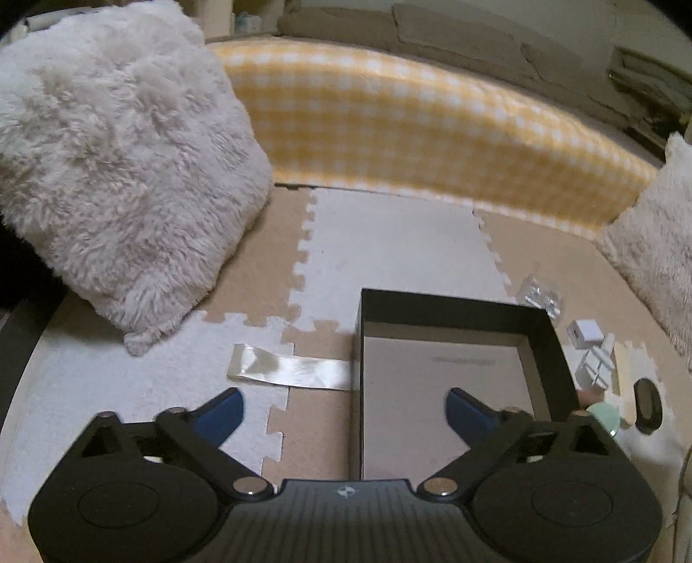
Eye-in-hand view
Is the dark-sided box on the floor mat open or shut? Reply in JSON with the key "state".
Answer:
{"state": "open"}
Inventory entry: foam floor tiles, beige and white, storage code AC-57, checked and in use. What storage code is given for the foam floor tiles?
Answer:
AC-57
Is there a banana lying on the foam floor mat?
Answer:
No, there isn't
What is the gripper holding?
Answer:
Nothing
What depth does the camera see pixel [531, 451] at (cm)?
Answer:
Roughly 8.2 cm from the viewpoint.
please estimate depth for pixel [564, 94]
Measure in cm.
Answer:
That's 106.0 cm.
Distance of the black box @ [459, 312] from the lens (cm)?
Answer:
About 30.0 cm.
